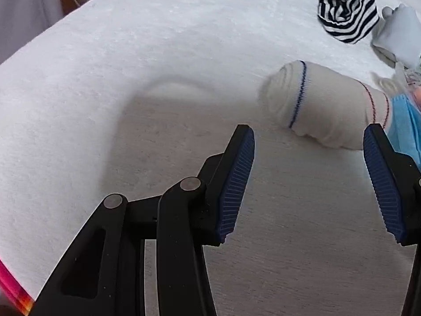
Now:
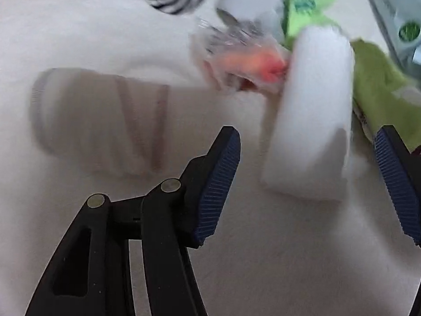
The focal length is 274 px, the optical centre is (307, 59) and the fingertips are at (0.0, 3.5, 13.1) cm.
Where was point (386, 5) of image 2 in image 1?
out of view
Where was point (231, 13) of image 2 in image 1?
[394, 53]
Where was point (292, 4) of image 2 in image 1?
out of view
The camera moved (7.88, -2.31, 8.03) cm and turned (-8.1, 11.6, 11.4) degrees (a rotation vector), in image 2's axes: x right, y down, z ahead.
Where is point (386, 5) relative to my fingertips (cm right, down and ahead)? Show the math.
Match in image 1: out of view, so can't triangulate
Depth by eye ≈ 30.2 cm
Right of the camera ≈ 9.1 cm
Down from the camera ≈ -6.3 cm
Offset = (right, down, depth) − fingertips = (9.1, -6.3, 30.2) − (0.0, 3.5, 13.1) = (9.1, -9.8, 17.1) cm
Between the fingers? no
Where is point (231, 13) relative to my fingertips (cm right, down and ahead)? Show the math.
Match in image 1: (394, 53)
Lens distortion: small
Corrected for the turn = (394, 53) rotated by (8.1, -11.6, -11.4) degrees = (330, 4)
Shift in x = 330 − 231 = 99 px
Pixels from centre = 330 − 307 = 23 px
Depth = (focal length × move right − pixels from centre × move ahead) ÷ shift = (274 × 7.88 − 23 × 8.03) ÷ 99 = (2159.12 − 184.69) ÷ 99 = 1974.43 ÷ 99 = 19.9 cm
Right of the camera ≈ -5.7 cm
Down from the camera ≈ -3.5 cm
Offset = (right, down, depth) − fingertips = (-5.7, -3.5, 19.9) − (0.0, 3.5, 13.1) = (-5.7, -7.0, 6.8) cm
Between the fingers? no
